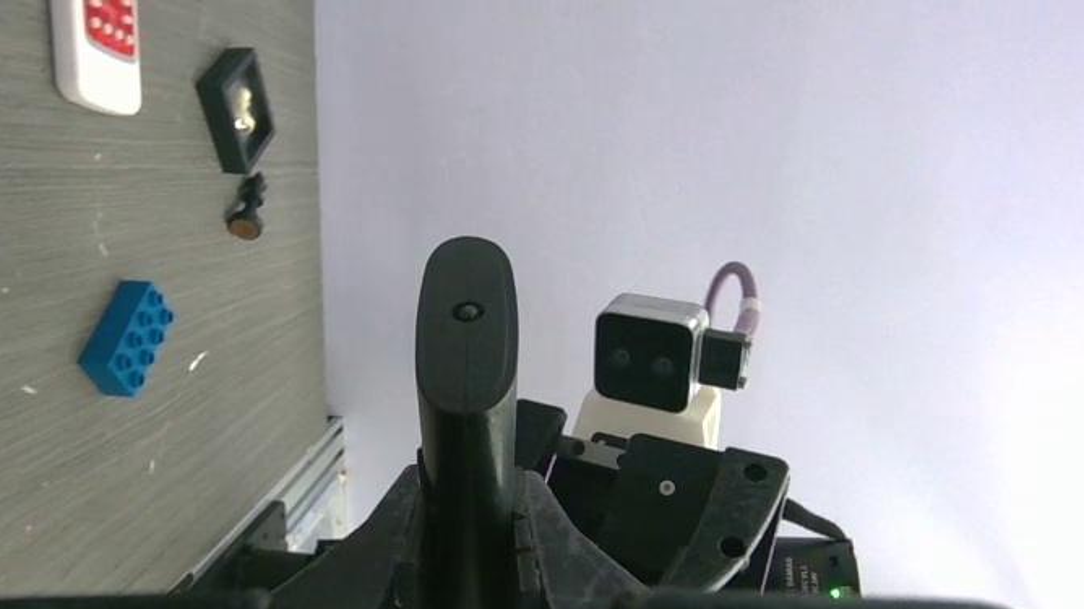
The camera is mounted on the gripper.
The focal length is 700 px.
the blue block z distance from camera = 15.3 inches.
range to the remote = 14.6 inches.
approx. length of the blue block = 2.6 inches.
